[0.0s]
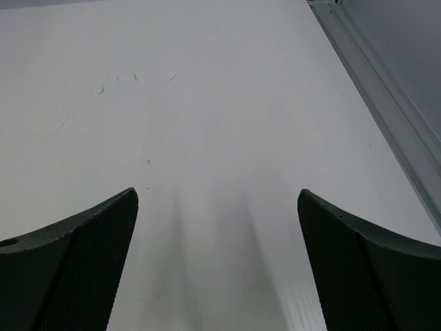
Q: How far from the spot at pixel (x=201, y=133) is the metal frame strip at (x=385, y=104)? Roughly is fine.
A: 23 cm
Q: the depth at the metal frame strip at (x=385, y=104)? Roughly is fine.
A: 33 cm
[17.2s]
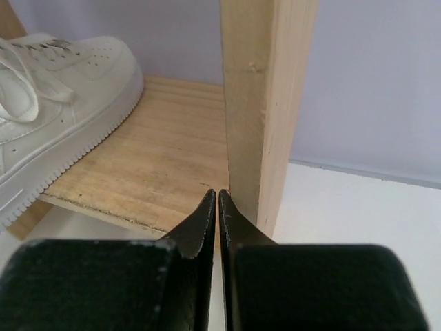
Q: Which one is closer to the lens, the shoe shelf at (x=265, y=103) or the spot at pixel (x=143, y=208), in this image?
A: The shoe shelf at (x=265, y=103)
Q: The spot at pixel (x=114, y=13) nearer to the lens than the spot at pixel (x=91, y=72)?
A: No
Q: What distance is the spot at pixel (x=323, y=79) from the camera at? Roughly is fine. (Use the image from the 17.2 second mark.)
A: 39 cm
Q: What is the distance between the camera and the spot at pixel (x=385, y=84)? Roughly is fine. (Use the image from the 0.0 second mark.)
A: 35 cm
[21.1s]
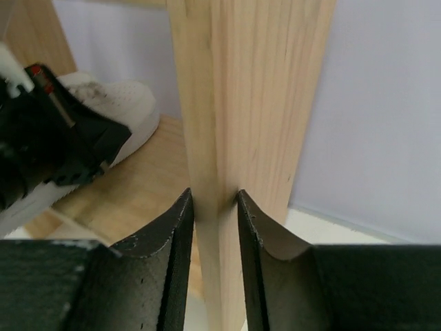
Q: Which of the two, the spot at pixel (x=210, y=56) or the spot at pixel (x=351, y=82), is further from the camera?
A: The spot at pixel (x=351, y=82)
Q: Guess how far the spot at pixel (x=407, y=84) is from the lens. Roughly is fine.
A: 34 cm
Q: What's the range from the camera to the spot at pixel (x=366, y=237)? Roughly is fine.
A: 50 cm
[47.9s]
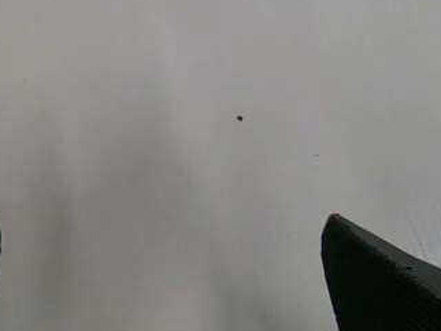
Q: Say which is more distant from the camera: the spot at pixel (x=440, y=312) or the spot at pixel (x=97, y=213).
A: The spot at pixel (x=97, y=213)
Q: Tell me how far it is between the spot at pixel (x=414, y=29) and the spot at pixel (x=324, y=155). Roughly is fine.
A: 10 cm
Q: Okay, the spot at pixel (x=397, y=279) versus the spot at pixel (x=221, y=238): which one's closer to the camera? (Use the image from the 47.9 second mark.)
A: The spot at pixel (x=397, y=279)
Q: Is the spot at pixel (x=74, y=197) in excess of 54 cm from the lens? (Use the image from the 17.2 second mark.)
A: No
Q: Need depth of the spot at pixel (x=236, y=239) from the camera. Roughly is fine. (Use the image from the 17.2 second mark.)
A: 8 cm
